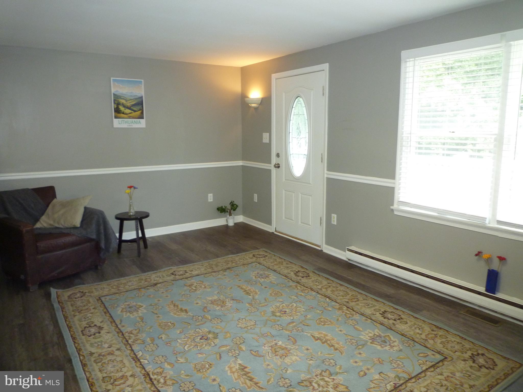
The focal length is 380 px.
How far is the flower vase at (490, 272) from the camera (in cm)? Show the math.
Endpoints: (490, 254), (490, 294)
Actual size ≈ 30.6 cm
Apparent size = 294 - 254 = 40 px
Distance = focal length × actual size / apparent size = 380 × 30.6 / 40 = 290.7 cm
